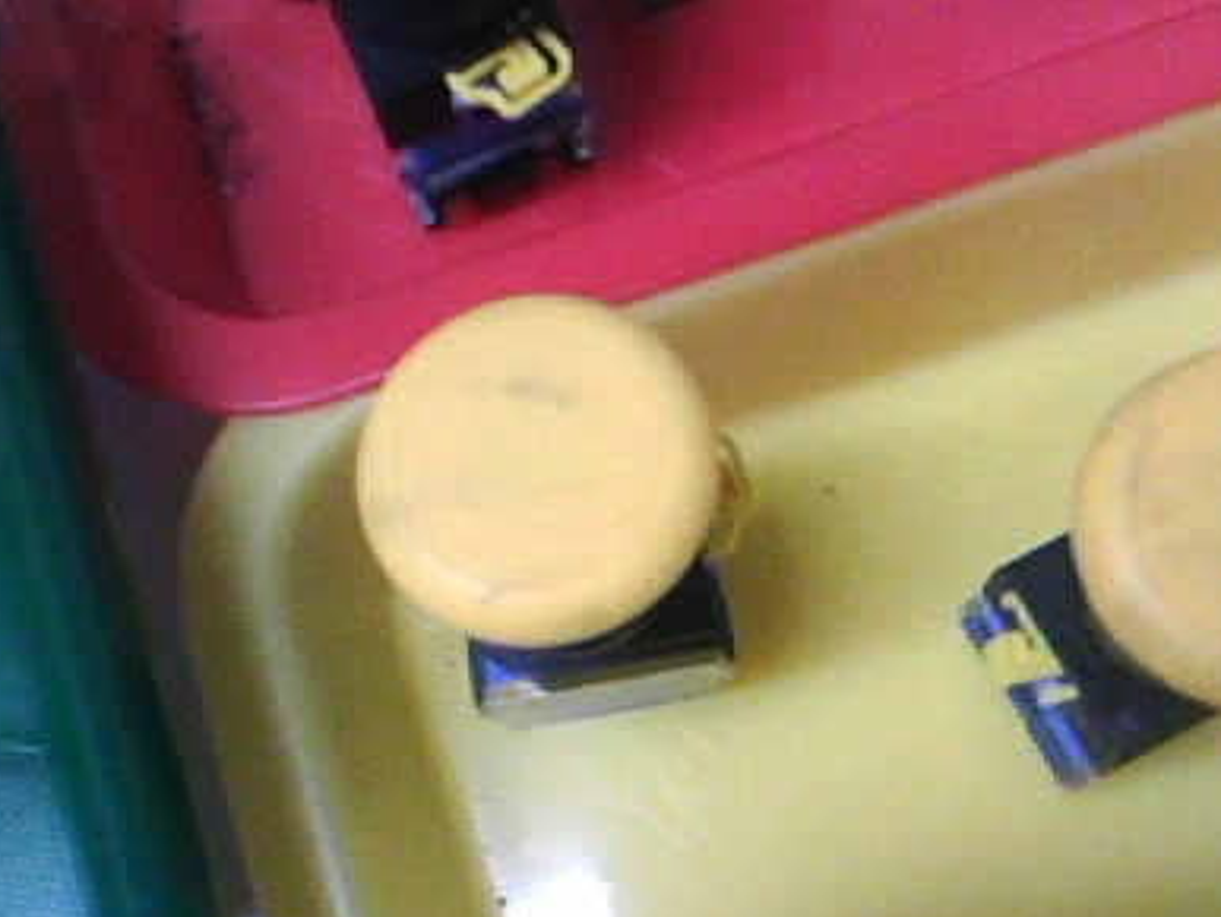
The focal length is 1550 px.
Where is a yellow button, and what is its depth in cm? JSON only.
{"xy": [539, 444], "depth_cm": 16.0}
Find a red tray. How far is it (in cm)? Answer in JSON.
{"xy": [238, 248], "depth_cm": 24.9}
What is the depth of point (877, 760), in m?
0.227
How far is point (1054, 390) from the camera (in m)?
0.235
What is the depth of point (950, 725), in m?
0.227
